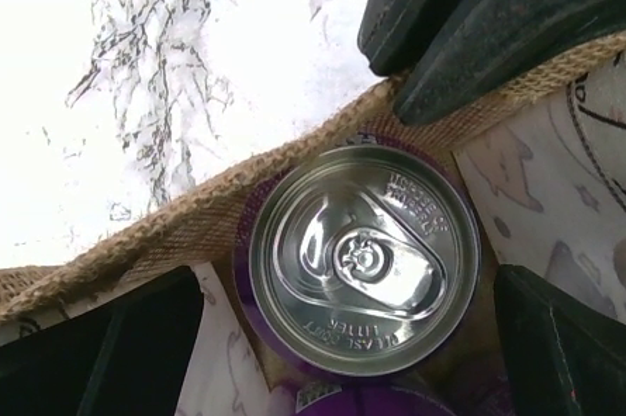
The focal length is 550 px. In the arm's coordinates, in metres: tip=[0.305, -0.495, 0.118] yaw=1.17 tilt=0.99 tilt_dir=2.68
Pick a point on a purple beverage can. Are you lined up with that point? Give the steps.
Purple beverage can: at (477, 392)
Going straight down, the gripper lands at: (345, 278)
Offset right in the image ≈ 0.051 m
Offset up in the image ≈ -0.043 m
Image right, in the arm's axes = (cos(yaw), sin(yaw)) = (cos(1.17), sin(1.17)) = (0.390, 0.921)
Image up, in the arm's axes = (-sin(yaw), cos(yaw)) = (-0.921, 0.390)
Move = offset right * image right + offset up * image up = 0.051 * (0.390, 0.921) + (-0.043) * (-0.921, 0.390) = (0.059, 0.030) m
New position = tip + move = (0.305, -0.495) + (0.059, 0.030) = (0.364, -0.465) m
Length of the move = sqrt(0.059^2 + 0.030^2) = 0.066 m
Lined up (within 0.02 m)? 0.066 >= 0.02, so no
